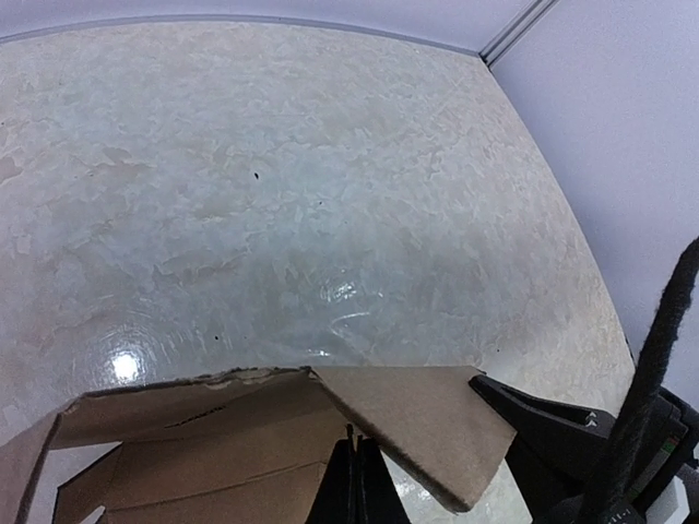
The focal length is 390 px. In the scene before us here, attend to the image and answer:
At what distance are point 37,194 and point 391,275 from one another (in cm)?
33.2

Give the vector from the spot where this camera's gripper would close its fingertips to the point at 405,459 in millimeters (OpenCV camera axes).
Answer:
(14, 4, 3)

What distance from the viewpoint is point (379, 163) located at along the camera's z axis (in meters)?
0.422

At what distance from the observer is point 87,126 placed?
28.2 centimetres

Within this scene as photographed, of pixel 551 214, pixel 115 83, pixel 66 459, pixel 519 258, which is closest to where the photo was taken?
pixel 66 459

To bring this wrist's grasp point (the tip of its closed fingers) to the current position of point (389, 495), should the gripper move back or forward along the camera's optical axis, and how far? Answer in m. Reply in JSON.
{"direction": "back", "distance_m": 0.028}

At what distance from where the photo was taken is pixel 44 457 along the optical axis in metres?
0.185

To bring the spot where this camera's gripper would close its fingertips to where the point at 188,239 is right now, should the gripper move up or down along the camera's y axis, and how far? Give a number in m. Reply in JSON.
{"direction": "up", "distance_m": 0.069}

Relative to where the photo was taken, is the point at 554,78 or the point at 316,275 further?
the point at 554,78

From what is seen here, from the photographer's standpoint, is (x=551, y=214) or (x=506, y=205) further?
(x=551, y=214)

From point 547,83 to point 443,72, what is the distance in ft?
0.826

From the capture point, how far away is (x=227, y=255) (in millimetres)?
305

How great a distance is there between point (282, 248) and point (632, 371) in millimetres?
622

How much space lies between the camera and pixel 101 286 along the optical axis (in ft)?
0.814

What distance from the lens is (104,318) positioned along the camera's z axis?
0.793 ft

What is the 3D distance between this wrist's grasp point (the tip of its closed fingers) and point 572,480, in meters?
0.095

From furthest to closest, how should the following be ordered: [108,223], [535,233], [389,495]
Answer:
[535,233], [108,223], [389,495]

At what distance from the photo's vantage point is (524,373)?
15.95 inches

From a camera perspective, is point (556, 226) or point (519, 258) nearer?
point (519, 258)

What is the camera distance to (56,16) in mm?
296

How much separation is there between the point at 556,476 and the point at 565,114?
72.0cm

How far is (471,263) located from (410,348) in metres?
0.139

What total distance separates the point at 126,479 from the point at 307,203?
280mm

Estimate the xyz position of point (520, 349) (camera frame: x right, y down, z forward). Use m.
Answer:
(0.199, 0.102, 0.415)

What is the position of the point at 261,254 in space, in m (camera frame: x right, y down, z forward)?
(-0.075, -0.007, 0.318)

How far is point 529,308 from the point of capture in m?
0.448

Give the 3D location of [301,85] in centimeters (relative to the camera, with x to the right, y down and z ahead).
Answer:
(-5.7, -20.7, 41.6)
